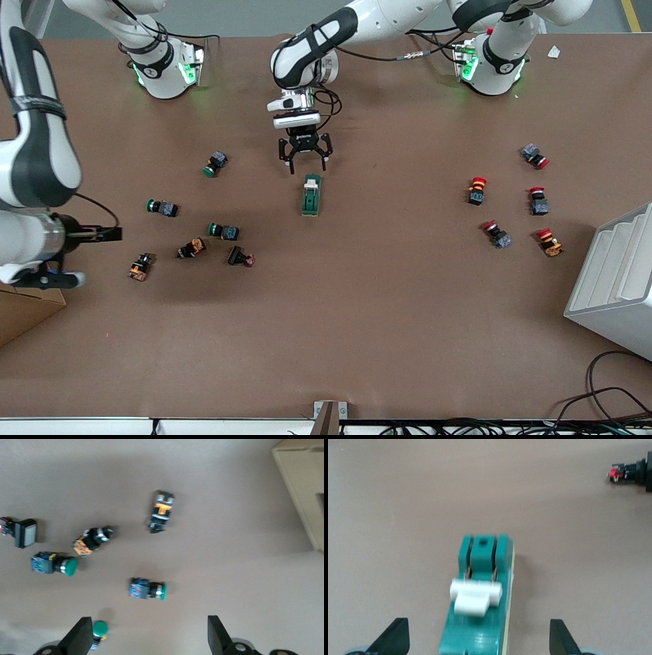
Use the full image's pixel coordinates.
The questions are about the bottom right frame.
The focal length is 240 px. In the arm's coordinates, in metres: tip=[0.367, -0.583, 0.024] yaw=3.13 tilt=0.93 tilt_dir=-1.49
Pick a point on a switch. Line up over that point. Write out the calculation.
Switch: at (477, 607)
Spot straight below the gripper: (479, 633)
Offset right in the image ≈ 0.000 m
Offset up in the image ≈ 0.013 m
Image right, in the arm's axes = (cos(yaw), sin(yaw)) = (cos(3.13), sin(3.13)) = (-1.000, 0.012)
Image up, in the arm's axes = (-sin(yaw), cos(yaw)) = (-0.012, -1.000)
Move = offset right · image right + offset up · image up = 0.000 · (-1.000, 0.012) + 0.013 · (-0.012, -1.000) = (0.000, -0.013) m
New position = tip + move = (0.367, -0.583) + (0.000, -0.013) = (0.367, -0.596) m
Length of the move = √(0.000² + (-0.013)²) = 0.013 m
Already lined up (within 0.02 m)? 0.013 < 0.02, so yes
